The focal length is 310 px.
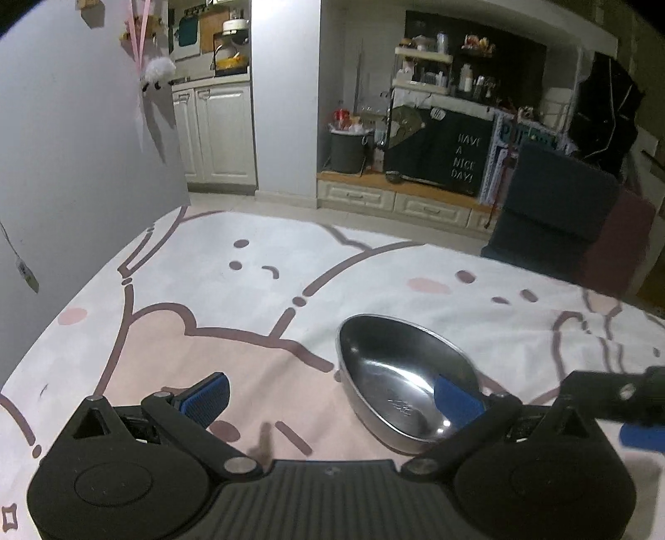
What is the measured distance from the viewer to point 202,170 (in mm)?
2058

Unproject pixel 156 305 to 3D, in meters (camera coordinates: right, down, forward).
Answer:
(-0.186, 0.002, 0.293)

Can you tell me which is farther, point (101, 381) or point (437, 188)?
point (437, 188)

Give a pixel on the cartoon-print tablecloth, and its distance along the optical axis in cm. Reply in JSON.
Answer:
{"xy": [249, 299], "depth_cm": 30.5}

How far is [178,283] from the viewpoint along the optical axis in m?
0.32

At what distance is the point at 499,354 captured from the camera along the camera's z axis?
265mm

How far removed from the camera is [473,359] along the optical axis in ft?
0.86

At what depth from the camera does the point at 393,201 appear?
1.84m

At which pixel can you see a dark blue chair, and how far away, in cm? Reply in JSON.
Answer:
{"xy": [553, 208], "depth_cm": 77.9}

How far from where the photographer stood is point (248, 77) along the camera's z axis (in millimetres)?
1497

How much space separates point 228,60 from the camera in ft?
4.77

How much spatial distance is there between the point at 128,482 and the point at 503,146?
192.0 centimetres

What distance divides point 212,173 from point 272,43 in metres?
1.08

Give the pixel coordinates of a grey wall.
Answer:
(62, 146)

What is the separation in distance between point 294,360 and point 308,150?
70.52 inches

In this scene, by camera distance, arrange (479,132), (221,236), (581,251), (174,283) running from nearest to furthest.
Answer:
(174,283), (221,236), (581,251), (479,132)

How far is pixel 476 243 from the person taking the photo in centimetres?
177.6

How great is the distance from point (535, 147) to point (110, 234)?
3.883 feet

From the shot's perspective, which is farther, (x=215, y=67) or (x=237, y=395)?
(x=215, y=67)

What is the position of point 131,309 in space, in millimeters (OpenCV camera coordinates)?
(-217, 6, 287)
